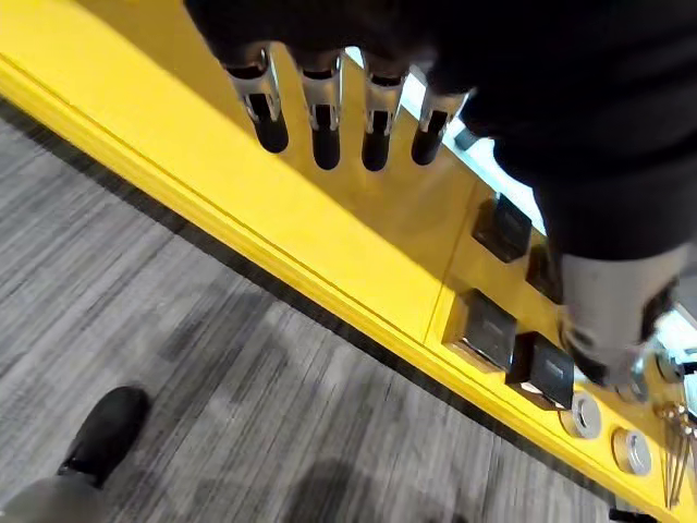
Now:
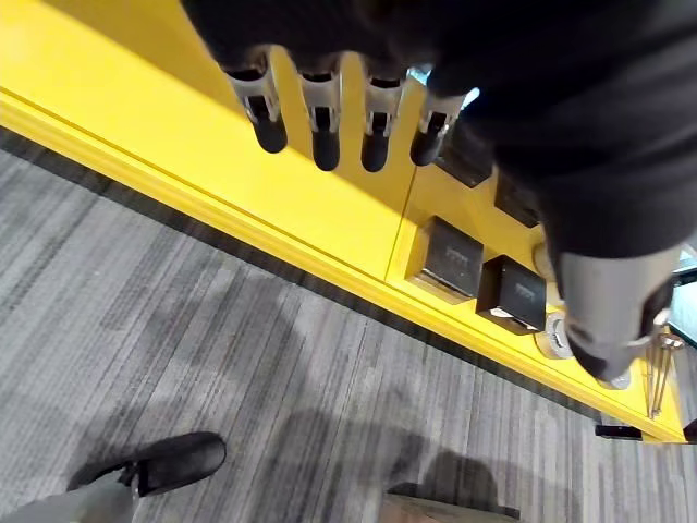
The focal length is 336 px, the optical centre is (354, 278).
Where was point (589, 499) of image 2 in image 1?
out of view
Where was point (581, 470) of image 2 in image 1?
out of view
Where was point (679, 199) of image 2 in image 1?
on the gripper
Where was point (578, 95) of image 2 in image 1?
on the gripper
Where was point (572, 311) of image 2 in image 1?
on the gripper
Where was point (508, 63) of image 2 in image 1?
on the gripper
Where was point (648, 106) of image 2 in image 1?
on the gripper
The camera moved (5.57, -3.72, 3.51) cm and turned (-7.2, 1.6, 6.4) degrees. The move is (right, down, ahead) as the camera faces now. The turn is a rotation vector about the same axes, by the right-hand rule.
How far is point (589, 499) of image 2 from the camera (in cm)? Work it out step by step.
Same point in image 1: out of view, so can't triangulate
Depth by eye ≈ 91.9 cm
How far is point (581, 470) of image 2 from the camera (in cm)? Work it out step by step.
Same point in image 1: out of view, so can't triangulate
Depth by eye ≈ 93.0 cm
